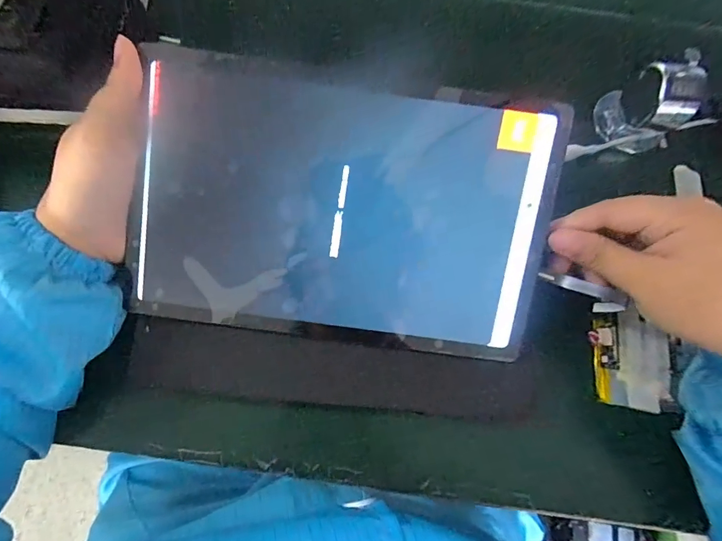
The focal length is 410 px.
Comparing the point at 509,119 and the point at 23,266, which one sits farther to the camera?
the point at 509,119

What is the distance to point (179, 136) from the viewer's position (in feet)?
0.716

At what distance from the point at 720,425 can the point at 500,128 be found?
199 millimetres

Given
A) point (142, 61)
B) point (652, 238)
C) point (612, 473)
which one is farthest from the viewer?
point (612, 473)

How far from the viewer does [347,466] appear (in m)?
0.258

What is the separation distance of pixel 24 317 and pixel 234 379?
0.381 feet

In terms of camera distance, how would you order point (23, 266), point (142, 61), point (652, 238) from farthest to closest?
point (652, 238)
point (142, 61)
point (23, 266)

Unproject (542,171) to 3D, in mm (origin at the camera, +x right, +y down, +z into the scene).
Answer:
(101, -56, 245)

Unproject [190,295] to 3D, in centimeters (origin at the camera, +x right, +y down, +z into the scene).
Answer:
(-10.3, 1.5, 23.7)

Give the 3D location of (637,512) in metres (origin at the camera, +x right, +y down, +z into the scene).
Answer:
(0.170, 0.151, 0.277)

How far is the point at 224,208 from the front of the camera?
23.1 centimetres

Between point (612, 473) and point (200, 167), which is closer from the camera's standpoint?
point (200, 167)

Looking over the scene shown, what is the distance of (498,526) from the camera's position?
1.460ft

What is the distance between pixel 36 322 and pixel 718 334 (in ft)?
1.110

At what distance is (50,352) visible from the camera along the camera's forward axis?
0.629ft

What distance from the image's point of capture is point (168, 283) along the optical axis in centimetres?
23.4

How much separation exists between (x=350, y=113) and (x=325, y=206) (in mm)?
53

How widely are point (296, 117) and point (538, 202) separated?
146 millimetres

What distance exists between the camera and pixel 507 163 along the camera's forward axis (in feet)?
0.795

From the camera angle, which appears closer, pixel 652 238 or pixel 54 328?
pixel 54 328

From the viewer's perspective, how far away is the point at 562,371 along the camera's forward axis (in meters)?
0.300

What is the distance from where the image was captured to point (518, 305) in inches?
10.17
